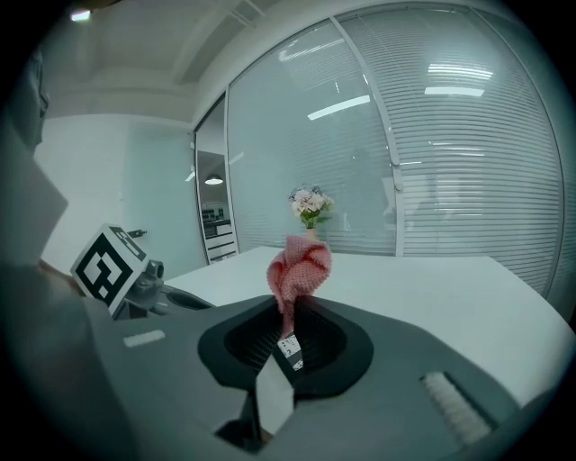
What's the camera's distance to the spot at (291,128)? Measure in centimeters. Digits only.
63.9
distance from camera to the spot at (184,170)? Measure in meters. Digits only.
1.479
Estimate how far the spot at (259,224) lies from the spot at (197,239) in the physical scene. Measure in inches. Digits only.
49.3
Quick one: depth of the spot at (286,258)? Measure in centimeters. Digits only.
10.8
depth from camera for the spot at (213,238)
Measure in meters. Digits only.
1.957
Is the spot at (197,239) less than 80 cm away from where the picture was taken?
no
